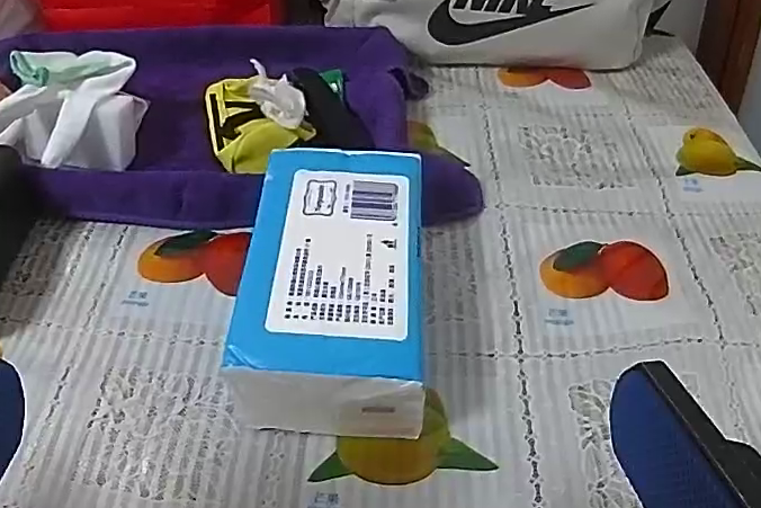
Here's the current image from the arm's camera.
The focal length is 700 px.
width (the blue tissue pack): 3.4 inches
